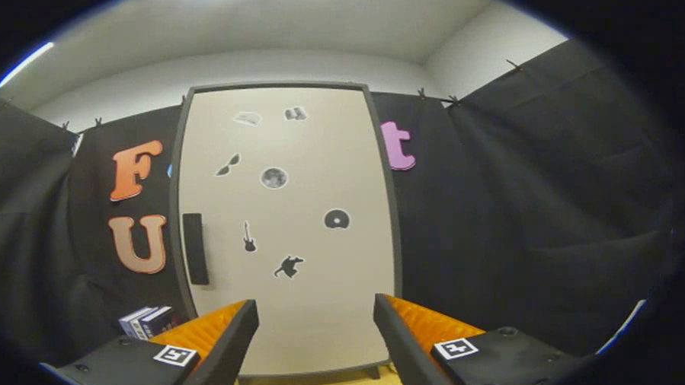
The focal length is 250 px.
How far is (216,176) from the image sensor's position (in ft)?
1.279

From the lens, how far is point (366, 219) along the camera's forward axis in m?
0.451

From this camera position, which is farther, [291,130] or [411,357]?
[291,130]

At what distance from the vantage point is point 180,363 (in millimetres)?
53

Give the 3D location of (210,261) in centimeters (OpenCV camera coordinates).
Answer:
(-21.6, 12.8, 35.5)

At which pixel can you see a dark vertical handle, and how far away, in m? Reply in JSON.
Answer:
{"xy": [195, 248], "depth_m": 0.329}

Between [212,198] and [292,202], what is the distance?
0.137 meters

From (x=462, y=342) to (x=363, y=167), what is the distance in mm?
416

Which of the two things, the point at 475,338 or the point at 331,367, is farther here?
the point at 331,367

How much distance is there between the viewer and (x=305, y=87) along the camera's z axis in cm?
48.6

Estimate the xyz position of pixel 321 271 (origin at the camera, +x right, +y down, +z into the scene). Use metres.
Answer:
(-0.034, 0.156, 0.410)

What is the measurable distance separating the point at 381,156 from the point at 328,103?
166 millimetres

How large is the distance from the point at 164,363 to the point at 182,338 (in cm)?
2.9

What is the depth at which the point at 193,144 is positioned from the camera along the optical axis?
0.392m

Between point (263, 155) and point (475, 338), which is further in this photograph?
point (263, 155)

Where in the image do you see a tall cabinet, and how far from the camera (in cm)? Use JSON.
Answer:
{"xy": [314, 329], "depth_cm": 38.9}

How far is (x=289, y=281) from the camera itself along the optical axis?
1.282ft

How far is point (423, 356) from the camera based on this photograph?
74mm

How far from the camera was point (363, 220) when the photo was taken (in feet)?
1.473
